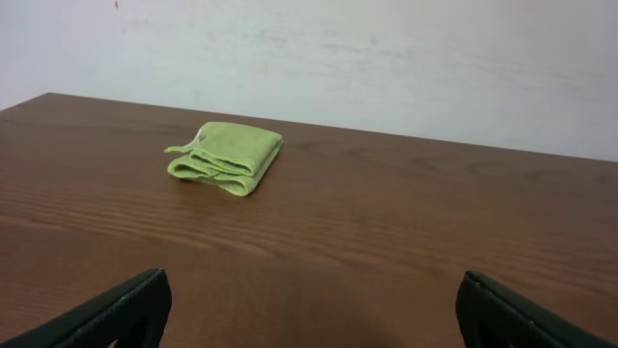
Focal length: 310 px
less depth (the spot at (305,48) vs the spot at (164,158)): The spot at (164,158)
measured depth of the spot at (37,306): 254mm
depth to the spot at (98,179): 407mm
distance from camera to the spot at (345,89): 612mm
depth of the spot at (322,99): 625mm
distance camera to the spot at (171,50): 607mm
spatial distance the spot at (322,99) to the spot at (164,158): 314mm
